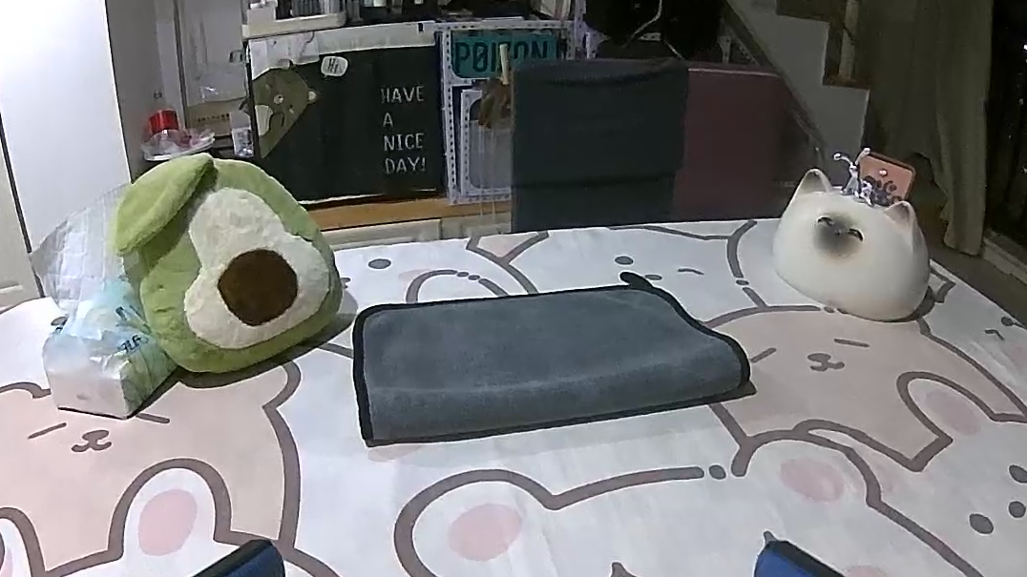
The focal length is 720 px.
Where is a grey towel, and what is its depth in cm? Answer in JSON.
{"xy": [541, 359], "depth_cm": 57.4}
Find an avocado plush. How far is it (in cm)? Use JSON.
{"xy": [226, 278], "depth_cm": 53.9}
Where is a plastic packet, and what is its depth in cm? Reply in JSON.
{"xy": [97, 344], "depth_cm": 49.2}
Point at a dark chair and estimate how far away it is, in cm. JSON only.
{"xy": [598, 144], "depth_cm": 139.5}
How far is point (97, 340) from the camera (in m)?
0.49
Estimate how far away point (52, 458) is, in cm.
47.3
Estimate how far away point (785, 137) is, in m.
2.37
